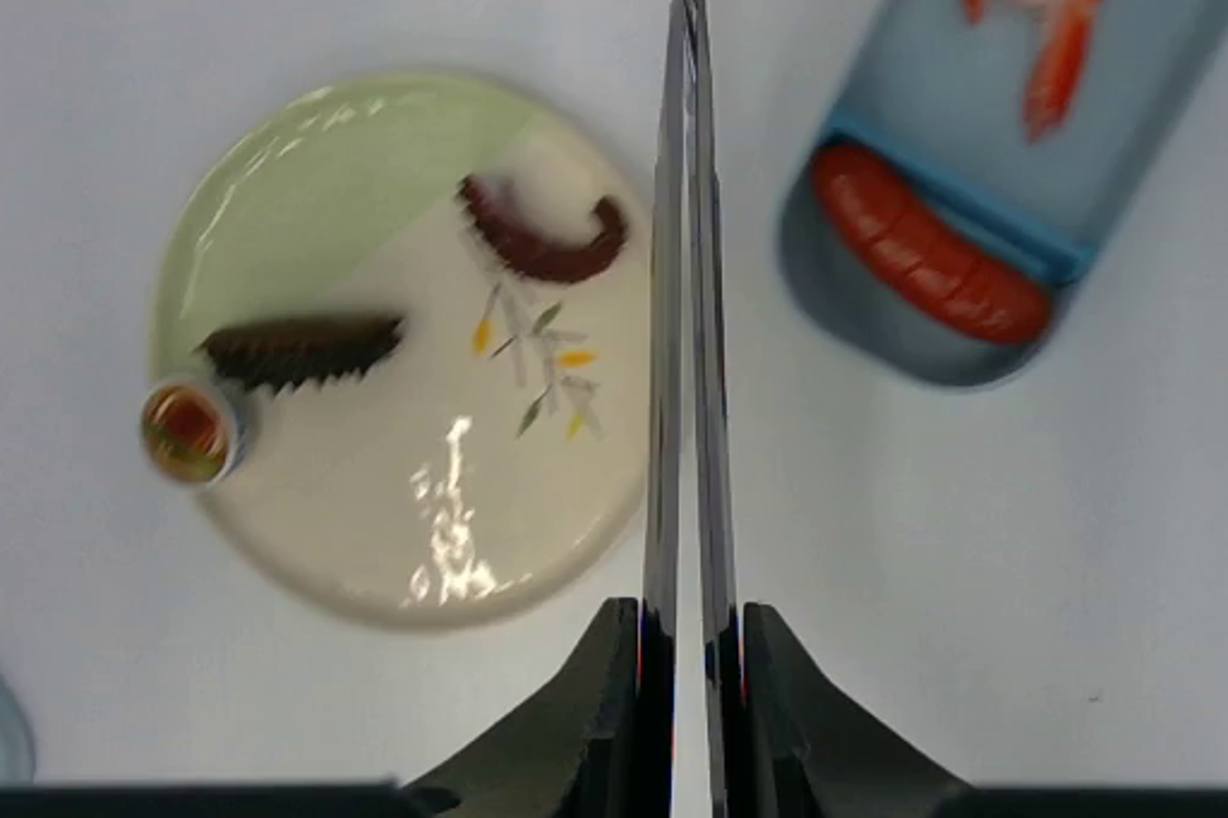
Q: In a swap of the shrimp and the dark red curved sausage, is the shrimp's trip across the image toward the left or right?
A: left
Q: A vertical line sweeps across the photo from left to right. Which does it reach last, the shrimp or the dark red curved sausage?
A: the shrimp
